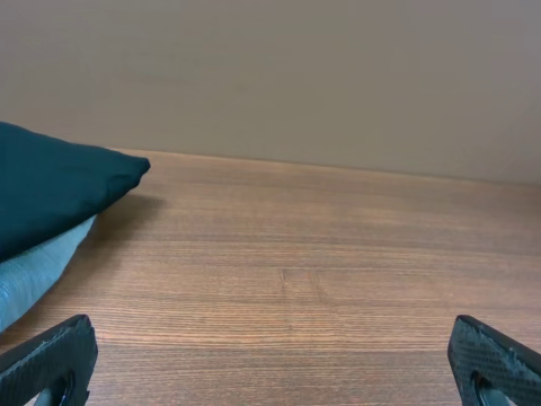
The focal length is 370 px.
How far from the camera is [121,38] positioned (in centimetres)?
50.9

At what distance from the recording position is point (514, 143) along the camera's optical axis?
654mm

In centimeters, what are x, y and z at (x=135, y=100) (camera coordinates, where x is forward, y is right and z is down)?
(55.7, -20.4, -15.5)

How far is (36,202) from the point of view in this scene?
1.029 ft

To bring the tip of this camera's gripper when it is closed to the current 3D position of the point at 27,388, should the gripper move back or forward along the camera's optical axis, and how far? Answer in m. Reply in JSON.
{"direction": "back", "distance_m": 0.025}

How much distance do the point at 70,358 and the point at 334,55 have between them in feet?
1.794

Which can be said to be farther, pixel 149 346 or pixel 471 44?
pixel 471 44

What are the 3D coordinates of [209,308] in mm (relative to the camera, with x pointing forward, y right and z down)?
(326, -54, 94)

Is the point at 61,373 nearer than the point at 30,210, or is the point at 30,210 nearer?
the point at 61,373

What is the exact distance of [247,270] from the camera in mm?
378

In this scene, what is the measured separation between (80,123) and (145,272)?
1.096 ft

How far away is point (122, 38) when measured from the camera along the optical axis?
20.04 inches

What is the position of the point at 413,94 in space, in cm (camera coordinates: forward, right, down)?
(58.8, 23.1, -17.6)

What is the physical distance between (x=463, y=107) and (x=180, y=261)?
0.525 metres

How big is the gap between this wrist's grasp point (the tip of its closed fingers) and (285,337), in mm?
229

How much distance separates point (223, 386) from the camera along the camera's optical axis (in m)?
0.264

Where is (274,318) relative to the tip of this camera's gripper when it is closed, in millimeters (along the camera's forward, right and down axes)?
(231, 3, 69)

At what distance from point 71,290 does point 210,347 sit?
0.449ft

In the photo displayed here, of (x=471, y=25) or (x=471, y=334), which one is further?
(x=471, y=25)

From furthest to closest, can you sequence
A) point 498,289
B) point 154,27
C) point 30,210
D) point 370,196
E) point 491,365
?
1. point 370,196
2. point 154,27
3. point 498,289
4. point 30,210
5. point 491,365

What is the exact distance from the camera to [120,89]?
1.791 feet

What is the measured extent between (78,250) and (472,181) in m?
0.656

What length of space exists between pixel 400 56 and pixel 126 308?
0.510m

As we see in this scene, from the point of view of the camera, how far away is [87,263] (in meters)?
0.355

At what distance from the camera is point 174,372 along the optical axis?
0.268 m

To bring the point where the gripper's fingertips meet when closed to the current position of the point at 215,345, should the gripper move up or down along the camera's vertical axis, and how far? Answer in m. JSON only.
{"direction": "down", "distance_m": 0.081}

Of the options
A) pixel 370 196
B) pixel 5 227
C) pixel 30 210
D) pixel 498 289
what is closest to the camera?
pixel 5 227
